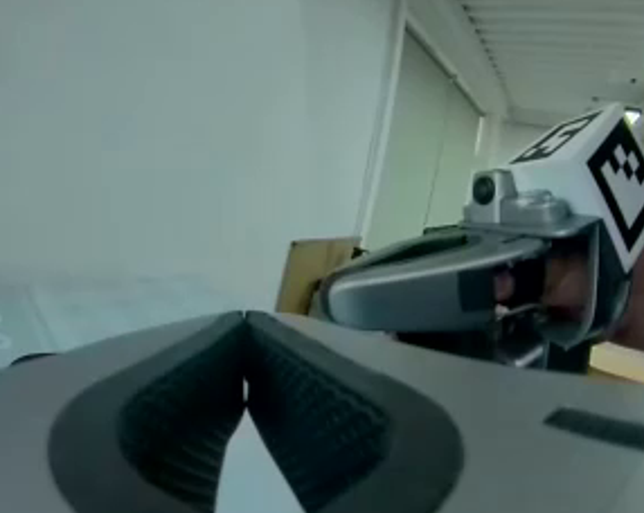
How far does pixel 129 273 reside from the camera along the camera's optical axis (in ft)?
3.180

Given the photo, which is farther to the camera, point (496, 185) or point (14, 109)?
point (14, 109)

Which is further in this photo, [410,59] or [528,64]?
[528,64]

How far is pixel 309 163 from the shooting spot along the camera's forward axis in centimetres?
145.5

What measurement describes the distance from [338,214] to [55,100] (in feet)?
4.590

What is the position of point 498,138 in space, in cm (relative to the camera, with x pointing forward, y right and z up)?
(435.6, 246.9, 146.4)

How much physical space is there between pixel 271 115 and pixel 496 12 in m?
2.293

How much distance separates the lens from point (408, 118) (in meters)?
2.370

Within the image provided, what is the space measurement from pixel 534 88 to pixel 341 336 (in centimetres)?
466.1

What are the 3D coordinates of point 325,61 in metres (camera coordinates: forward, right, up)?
(1.318, 0.043, 0.831)

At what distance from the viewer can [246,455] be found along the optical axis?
1.423ft

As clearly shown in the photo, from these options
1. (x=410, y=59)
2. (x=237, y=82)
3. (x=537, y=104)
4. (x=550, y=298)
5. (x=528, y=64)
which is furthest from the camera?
(x=537, y=104)

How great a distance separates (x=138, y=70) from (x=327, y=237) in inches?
48.03

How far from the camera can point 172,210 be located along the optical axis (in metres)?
1.005

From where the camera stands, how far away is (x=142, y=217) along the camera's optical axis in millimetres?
935

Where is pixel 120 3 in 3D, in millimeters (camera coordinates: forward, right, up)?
(618, -520, 650)

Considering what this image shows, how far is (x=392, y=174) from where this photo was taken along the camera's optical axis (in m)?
2.387

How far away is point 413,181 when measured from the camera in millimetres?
2722

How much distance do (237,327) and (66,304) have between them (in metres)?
0.609

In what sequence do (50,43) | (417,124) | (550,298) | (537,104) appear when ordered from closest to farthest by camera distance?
1. (550,298)
2. (50,43)
3. (417,124)
4. (537,104)

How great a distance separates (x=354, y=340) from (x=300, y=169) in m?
1.382

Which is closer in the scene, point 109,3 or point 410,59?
point 109,3

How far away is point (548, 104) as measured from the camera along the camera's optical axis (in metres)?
3.935
